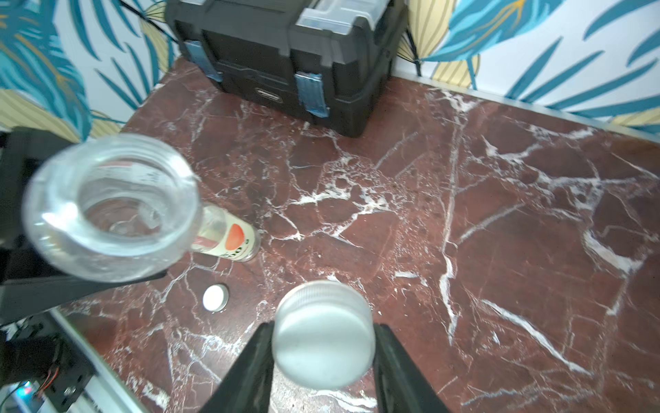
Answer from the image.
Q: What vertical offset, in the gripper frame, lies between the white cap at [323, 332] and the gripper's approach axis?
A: To line the gripper up with the white cap at [323, 332] in its own frame, it must move 9 millimetres up.
